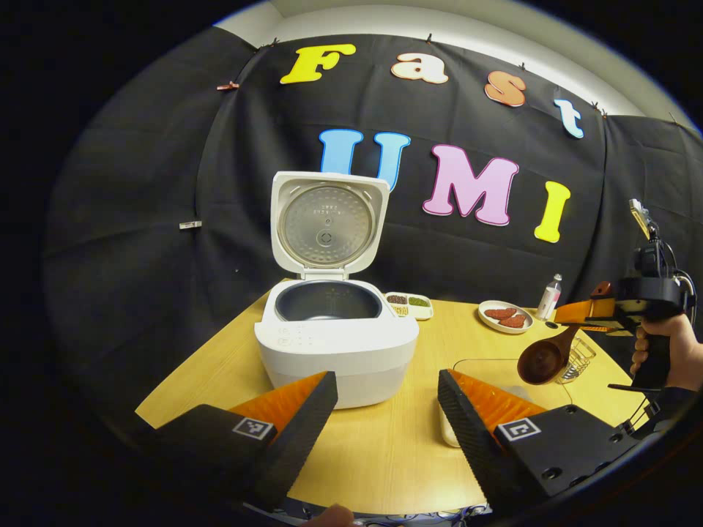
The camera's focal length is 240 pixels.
Prompt: Tell me how far into the scene the spot at (384, 196) sits, measured from the camera. Use cm.
Response: 46.8 cm.

Prompt: distance from camera to the rice cooker seen at (336, 337) in cm?
Response: 28.9 cm.

Prompt: Depth to the spot at (242, 368), please. Use cm.
Response: 41.3 cm.

Prompt: For this image, determine the depth of the spot at (191, 214). Use cm.
Response: 77.9 cm.

Prompt: Identify whichever of the spot at (344, 265) and the spot at (462, 183) lies farther from the camera.
Response: The spot at (462, 183).

Prompt: Tell me if the spot at (514, 176) is farther away than the spot at (345, 396). True or false?
Response: True.

Prompt: Between the spot at (462, 183) and the rice cooker seen at (336, 337), how far is it in cm?
Response: 73.4 cm.

